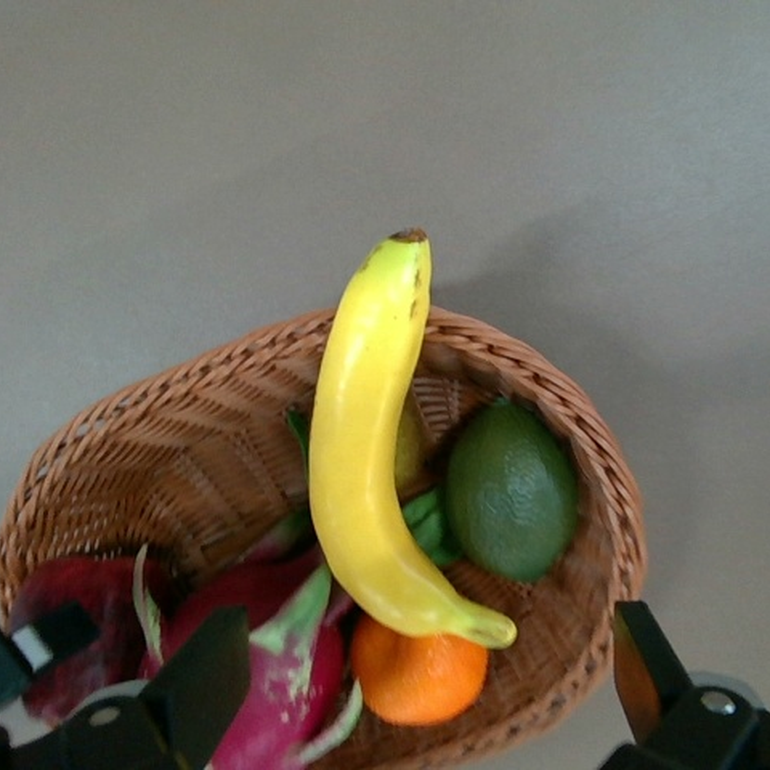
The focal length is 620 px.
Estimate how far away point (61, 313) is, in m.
0.369
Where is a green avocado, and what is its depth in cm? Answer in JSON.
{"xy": [510, 490], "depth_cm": 28.4}
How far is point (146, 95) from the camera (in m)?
0.342
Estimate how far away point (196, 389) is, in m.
0.304
